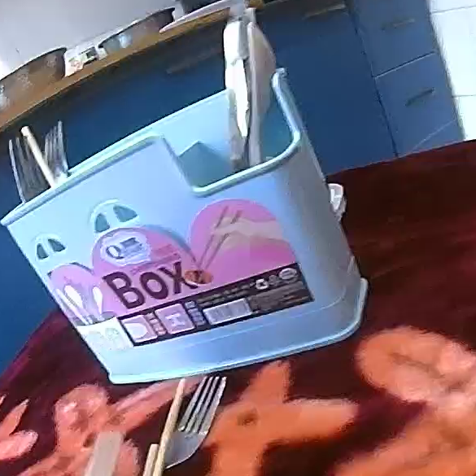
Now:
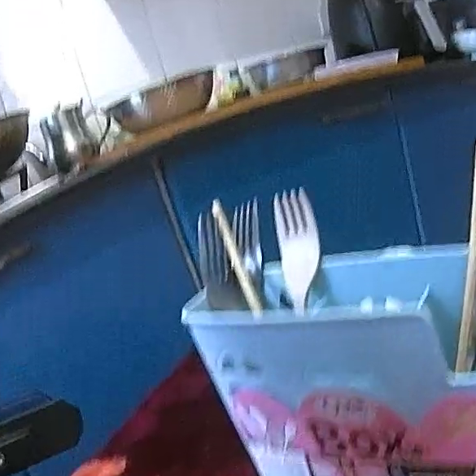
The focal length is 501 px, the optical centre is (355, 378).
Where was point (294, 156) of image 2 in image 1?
[145, 109]
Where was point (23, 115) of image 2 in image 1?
out of view
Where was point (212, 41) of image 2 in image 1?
[67, 28]
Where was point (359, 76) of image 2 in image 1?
[198, 23]
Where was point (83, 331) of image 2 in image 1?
out of view
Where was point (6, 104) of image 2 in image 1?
out of view
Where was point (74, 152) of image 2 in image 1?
out of view
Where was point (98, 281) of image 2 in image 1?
out of view
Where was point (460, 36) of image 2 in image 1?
out of view
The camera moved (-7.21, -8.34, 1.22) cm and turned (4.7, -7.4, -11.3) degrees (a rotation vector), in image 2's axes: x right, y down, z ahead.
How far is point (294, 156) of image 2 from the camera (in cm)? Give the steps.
Same point in image 1: (145, 109)
Lens distortion: too large to triangulate
Depth by eye ≈ 78.0 cm
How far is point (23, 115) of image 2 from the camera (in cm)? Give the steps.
Same point in image 1: out of view, so can't triangulate
Depth by eye ≈ 63.6 cm
